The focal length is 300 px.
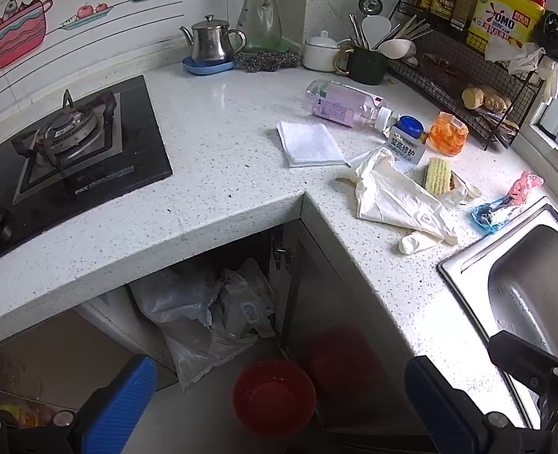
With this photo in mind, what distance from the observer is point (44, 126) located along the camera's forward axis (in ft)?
1.241

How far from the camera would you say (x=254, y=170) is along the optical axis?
14.17 inches

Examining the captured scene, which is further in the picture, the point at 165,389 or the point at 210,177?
the point at 165,389

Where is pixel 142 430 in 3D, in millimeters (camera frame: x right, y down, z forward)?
(-472, 670, 735)

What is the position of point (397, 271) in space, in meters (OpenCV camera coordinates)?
(0.121, 0.043, 0.279)

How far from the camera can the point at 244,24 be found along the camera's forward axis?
548 millimetres

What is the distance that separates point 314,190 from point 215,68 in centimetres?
39.6

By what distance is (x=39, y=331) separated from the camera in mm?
902

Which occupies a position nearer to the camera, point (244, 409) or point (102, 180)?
point (102, 180)

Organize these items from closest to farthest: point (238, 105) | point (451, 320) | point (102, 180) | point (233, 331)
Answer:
point (451, 320)
point (102, 180)
point (238, 105)
point (233, 331)

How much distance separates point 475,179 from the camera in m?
0.394

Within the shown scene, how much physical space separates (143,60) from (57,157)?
36.4 centimetres

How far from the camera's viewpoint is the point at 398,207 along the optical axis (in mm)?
315

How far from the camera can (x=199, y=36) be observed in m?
0.506

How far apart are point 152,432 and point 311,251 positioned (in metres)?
0.871

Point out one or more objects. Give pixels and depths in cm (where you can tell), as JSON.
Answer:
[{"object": "grey plastic bag", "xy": [216, 313]}, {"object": "blue wrapper", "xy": [489, 215], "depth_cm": 32.2}, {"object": "speckled white countertop", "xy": [216, 179], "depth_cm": 34.9}, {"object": "pink wrapper", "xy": [523, 186]}, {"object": "gas stove", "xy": [49, 155]}, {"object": "red bucket", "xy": [274, 397], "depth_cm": 79.1}]

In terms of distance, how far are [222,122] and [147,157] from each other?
12.9 cm

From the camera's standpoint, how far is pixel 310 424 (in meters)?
0.790
